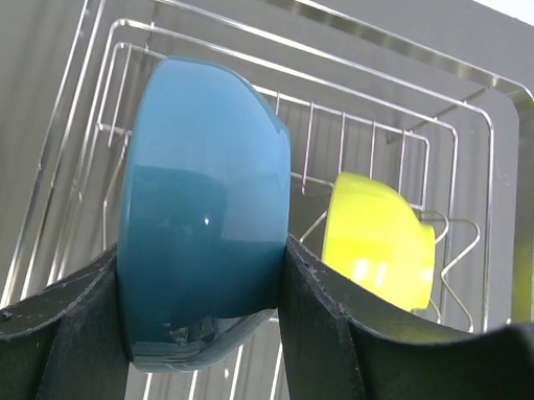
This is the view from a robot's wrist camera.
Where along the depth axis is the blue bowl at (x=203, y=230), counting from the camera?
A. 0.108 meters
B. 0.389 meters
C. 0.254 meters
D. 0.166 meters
A.
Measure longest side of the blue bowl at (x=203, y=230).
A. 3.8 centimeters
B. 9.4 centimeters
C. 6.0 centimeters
B.
